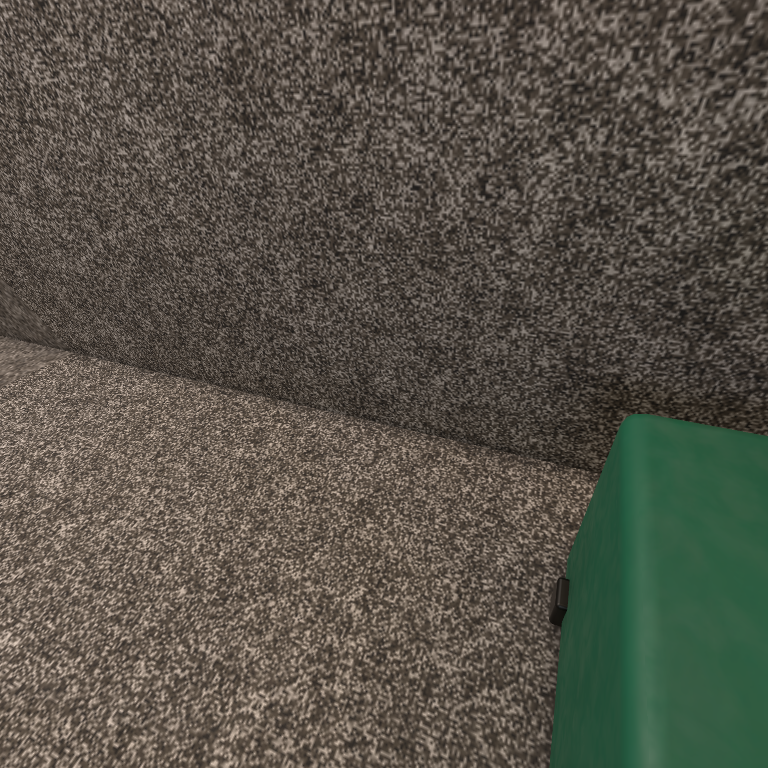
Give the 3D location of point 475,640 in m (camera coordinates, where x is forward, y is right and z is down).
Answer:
(0.809, 0.169, 0.474)

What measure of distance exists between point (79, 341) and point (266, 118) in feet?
4.025

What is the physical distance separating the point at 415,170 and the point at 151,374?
1.188 meters

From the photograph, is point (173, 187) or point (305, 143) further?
point (173, 187)

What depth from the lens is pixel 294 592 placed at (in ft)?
2.961

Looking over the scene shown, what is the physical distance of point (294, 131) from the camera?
2.623ft

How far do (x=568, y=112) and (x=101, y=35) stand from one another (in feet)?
2.809

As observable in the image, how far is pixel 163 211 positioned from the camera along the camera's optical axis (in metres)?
1.039

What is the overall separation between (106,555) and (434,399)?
0.846 meters

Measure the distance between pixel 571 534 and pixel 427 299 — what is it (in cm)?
59.5

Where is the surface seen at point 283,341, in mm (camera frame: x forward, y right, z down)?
(1177, -270, -114)

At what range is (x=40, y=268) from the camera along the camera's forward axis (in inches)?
54.31

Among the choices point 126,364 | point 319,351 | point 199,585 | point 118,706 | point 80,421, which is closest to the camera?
point 118,706

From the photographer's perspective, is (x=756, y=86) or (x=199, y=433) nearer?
(x=756, y=86)

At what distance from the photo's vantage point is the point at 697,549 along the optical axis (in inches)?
18.14

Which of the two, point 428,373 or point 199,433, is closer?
point 428,373

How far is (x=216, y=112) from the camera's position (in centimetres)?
83.2

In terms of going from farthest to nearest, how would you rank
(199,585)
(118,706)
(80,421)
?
(80,421) → (199,585) → (118,706)

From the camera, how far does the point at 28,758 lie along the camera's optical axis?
0.729 meters

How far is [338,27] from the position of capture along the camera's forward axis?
0.671 metres

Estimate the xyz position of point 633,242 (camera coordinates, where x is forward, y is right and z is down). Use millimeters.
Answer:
(710, 405, -230)

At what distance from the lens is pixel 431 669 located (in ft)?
2.557

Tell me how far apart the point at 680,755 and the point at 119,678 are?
0.895 meters
